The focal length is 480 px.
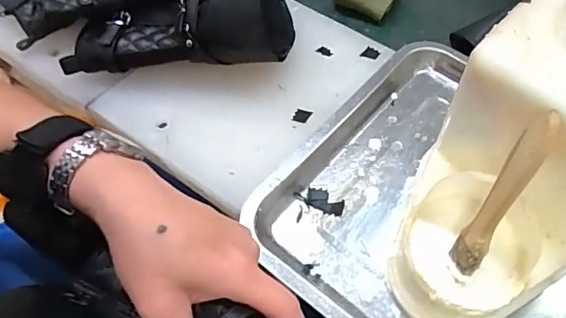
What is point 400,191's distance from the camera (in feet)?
1.330

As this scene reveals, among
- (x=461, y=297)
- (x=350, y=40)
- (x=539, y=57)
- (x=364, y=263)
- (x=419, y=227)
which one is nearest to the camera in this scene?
(x=539, y=57)

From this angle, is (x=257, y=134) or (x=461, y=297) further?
(x=257, y=134)

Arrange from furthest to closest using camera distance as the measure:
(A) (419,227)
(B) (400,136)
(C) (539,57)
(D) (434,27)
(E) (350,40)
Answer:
(D) (434,27), (E) (350,40), (B) (400,136), (A) (419,227), (C) (539,57)

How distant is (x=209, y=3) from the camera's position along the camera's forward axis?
0.442 m

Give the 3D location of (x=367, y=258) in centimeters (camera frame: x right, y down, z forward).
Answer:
(6.7, 7.8, 37.6)

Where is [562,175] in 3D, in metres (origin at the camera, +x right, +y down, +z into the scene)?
(0.172, 0.010, 0.275)

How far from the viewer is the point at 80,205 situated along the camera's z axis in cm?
28.1

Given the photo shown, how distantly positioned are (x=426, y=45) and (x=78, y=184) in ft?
1.152

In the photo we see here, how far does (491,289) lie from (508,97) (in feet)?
0.421

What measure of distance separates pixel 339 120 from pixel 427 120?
0.090 m

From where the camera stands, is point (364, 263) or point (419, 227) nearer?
point (419, 227)

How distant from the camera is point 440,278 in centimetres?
30.8

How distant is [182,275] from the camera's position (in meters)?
0.263

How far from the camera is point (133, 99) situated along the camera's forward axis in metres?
0.467

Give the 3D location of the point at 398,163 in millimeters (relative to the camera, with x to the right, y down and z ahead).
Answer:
(104, 4, 421)

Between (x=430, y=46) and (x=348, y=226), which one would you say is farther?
(x=430, y=46)

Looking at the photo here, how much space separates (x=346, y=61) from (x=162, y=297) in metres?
0.317

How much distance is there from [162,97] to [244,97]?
0.077m

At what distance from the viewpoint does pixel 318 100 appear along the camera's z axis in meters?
0.462

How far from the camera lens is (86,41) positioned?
463 mm

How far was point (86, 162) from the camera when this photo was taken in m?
0.282

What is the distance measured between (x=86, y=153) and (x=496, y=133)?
25.1 centimetres
